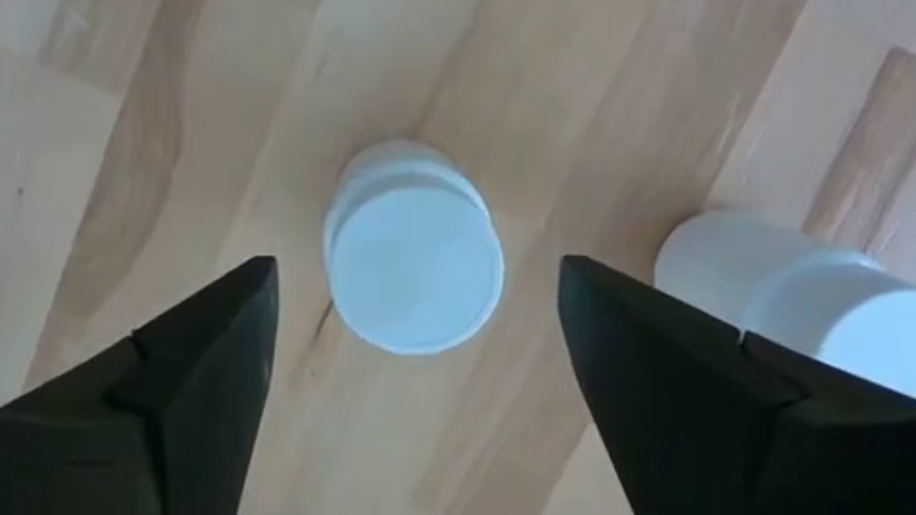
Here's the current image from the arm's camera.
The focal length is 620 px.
fingertips → the upright pill bottle at (x=413, y=247) (mm): 15
